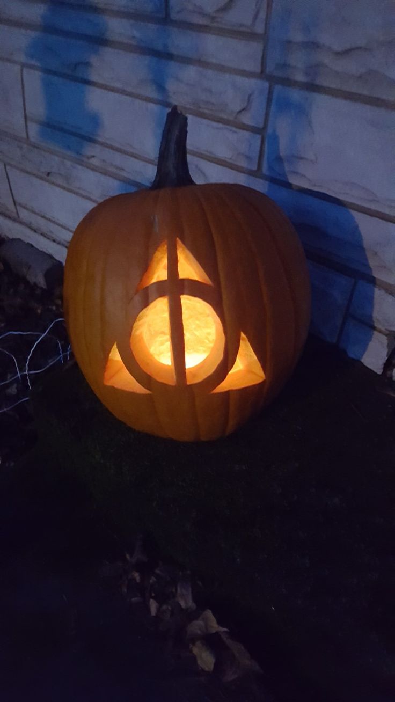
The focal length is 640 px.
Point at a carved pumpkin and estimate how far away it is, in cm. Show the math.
Pixel: (187, 301)
Endpoints: (173, 107), (190, 439)
Size in the image = sqrt((190 - 173)^2 + (439 - 107)^2) = 332 px
Physical size: about 38.9 cm
Distance from the camera = focal length * physical size / size in the image = 640 * 38.9 / 332 = 75.0 cm
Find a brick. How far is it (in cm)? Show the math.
Pixel: (127, 121)
Endpoints: (27, 97), (258, 152)
Size in the image = sqrt((258 - 27)^2 + (152 - 97)^2) = 237 px
Physical size: about 40.8 cm
Distance from the camera = focal length * physical size / size in the image = 640 * 40.8 / 237 = 110.2 cm
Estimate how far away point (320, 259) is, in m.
0.948
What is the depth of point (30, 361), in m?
1.200
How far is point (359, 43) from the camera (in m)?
0.779
